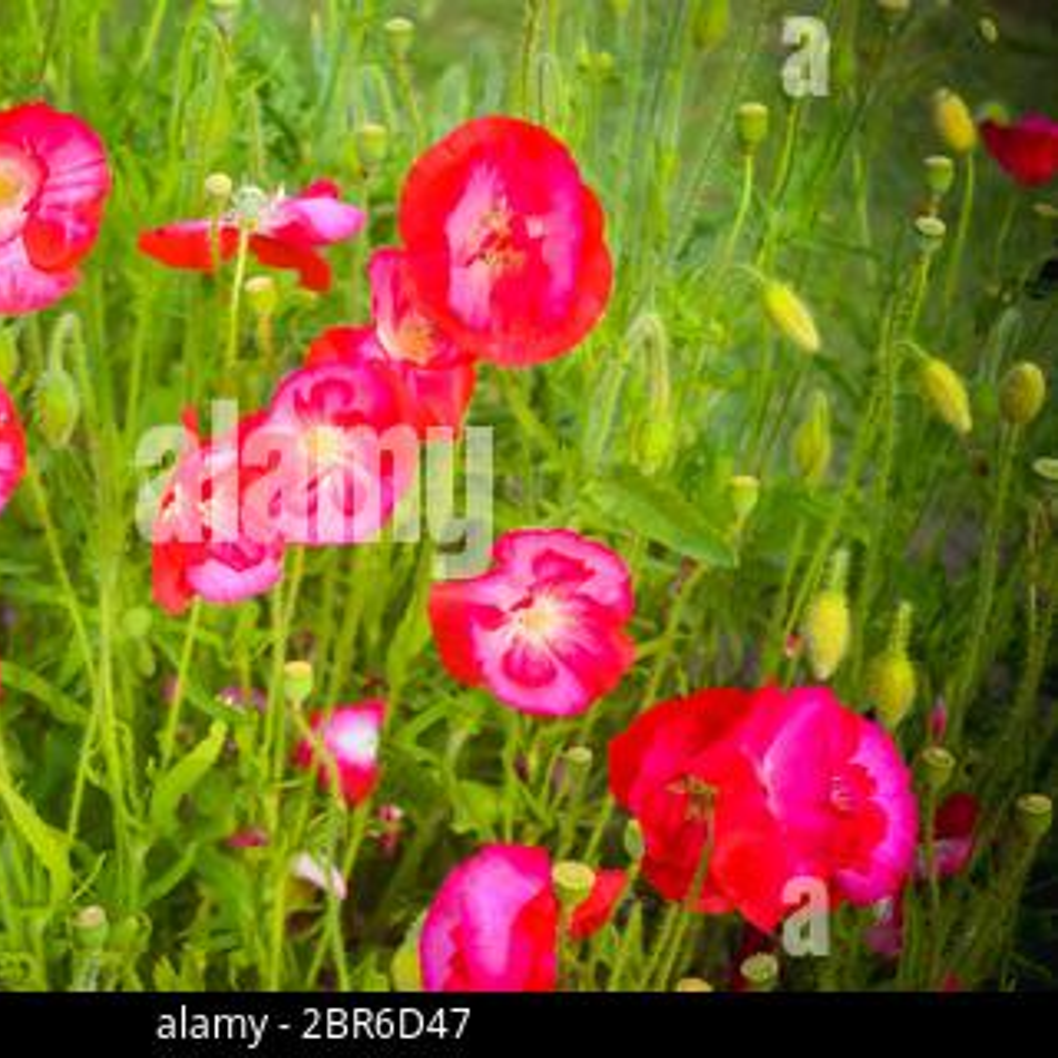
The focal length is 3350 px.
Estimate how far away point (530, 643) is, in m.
0.79
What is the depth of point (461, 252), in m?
0.76
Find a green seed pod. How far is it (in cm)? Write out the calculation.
Position in the image: (828, 623)
Endpoints: (821, 679), (841, 550)
Apparent span = √((841 - 821)² + (679 - 550)²) = 131 px
Physical span ≈ 3.0 cm
Distance = focal length · physical span / apparent span = 3350 · 3.0 / 131 = 76.7 cm
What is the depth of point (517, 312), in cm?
75.6
